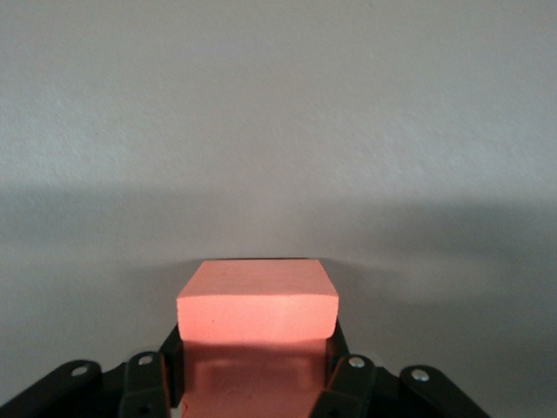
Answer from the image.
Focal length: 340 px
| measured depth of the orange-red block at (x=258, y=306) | 0.123m |
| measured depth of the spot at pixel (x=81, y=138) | 0.183m |
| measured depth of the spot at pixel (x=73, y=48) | 0.179m |
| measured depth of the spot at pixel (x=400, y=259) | 0.195m |
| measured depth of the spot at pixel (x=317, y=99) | 0.186m |
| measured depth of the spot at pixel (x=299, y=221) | 0.191m |
